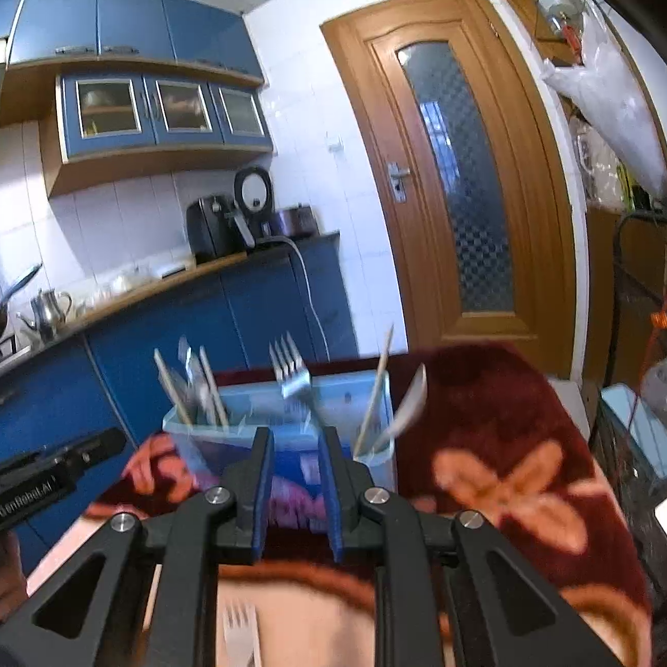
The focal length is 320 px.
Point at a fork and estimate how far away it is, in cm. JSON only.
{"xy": [291, 369], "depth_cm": 25.9}
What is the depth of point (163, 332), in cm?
79.9
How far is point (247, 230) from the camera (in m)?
1.158
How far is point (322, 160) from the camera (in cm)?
131.7
